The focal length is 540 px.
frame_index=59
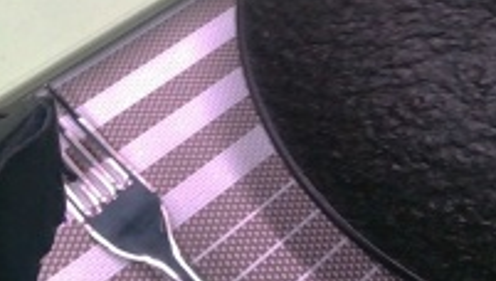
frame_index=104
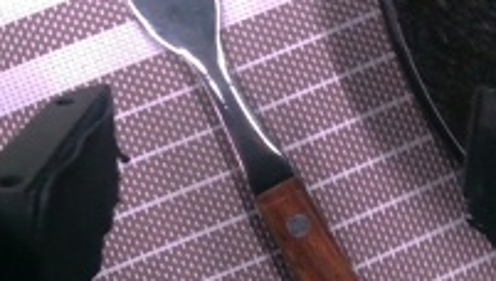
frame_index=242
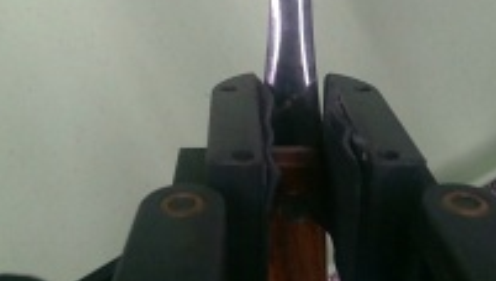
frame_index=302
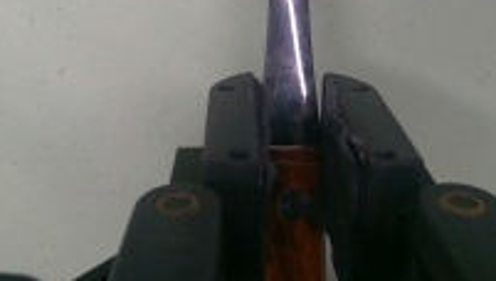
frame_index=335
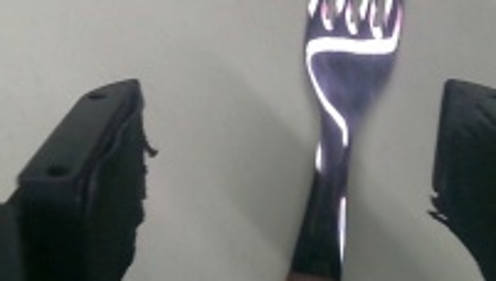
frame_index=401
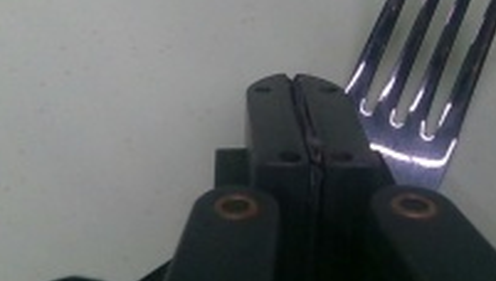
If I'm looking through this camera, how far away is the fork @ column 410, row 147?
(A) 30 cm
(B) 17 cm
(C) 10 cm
(C) 10 cm
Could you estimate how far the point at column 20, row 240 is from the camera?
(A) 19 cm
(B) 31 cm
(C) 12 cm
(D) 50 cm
(C) 12 cm
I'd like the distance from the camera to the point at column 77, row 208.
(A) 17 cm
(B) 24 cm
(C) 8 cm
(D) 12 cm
(D) 12 cm
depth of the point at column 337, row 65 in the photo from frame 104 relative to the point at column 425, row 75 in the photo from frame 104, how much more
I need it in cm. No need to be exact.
2 cm
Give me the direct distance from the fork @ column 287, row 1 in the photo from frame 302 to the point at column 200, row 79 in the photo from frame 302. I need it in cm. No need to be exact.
4 cm
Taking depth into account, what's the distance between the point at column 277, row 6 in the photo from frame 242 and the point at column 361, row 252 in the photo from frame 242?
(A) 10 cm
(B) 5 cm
(B) 5 cm
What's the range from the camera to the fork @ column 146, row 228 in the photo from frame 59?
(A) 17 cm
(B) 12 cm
(A) 17 cm
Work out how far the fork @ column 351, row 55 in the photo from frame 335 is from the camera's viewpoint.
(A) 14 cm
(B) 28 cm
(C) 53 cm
(A) 14 cm
